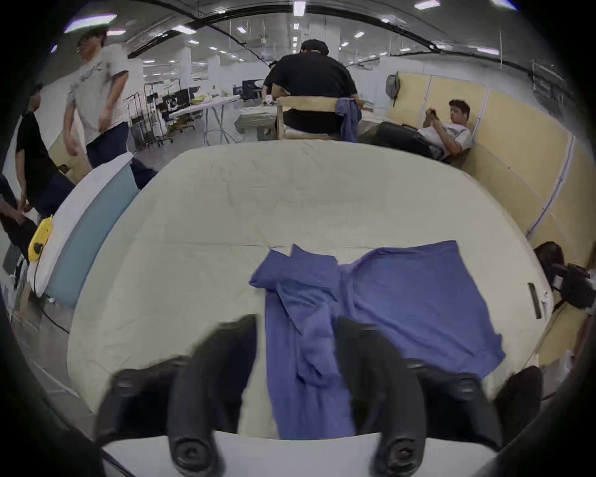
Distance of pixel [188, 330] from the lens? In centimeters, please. Somewhere near 23.5 cm.
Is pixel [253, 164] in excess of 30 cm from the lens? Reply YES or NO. YES
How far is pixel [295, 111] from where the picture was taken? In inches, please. The camera is 38.6 in from pixel [295, 111].
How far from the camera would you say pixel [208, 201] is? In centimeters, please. Estimated at 45.7 cm.
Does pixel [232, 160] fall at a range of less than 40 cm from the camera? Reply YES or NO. NO
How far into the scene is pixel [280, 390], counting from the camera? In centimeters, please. It's 17.5 cm away.
